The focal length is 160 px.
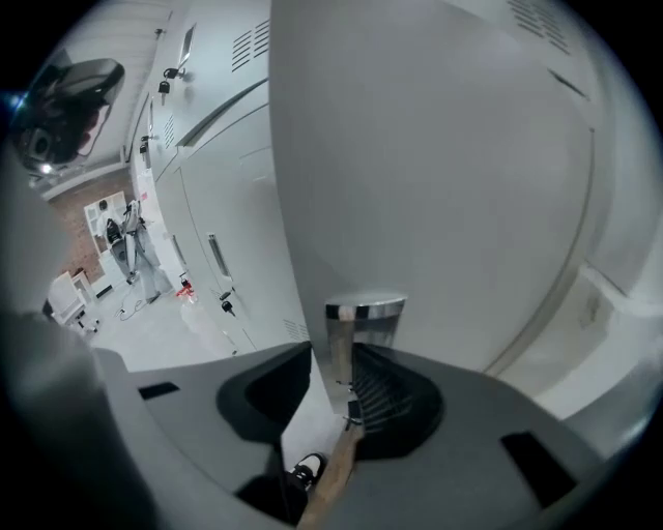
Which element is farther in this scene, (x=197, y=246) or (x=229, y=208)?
(x=197, y=246)

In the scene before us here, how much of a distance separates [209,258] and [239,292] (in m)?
0.11

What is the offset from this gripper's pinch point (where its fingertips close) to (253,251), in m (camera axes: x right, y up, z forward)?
(-0.119, 0.075, 0.124)

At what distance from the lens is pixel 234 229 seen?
223 mm

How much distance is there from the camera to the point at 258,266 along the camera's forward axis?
0.803 ft

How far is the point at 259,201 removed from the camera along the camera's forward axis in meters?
0.18

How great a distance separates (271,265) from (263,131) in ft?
0.58

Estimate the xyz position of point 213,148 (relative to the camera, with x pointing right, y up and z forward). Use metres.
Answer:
(-0.168, 0.164, 0.157)

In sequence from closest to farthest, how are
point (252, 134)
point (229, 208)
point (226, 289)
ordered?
point (252, 134) → point (229, 208) → point (226, 289)

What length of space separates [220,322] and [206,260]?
0.37m

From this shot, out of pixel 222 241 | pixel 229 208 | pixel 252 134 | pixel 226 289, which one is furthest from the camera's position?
pixel 226 289

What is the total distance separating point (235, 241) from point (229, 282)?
136 mm

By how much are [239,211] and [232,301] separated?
28.1cm

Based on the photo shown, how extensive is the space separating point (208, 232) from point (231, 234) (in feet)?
0.27

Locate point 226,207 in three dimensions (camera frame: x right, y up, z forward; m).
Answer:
(-0.164, 0.088, 0.205)

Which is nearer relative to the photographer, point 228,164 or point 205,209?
point 228,164

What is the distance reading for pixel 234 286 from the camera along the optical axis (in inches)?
12.54

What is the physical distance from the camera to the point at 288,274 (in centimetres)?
22.5

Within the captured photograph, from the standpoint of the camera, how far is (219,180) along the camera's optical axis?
0.601 feet

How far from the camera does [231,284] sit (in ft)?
1.05

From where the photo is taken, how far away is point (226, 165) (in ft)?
0.54

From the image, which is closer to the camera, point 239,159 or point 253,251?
point 239,159

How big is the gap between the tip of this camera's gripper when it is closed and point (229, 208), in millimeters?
225

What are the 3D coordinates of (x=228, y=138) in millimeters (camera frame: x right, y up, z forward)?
(-132, 160, 143)

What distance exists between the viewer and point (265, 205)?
0.18 m
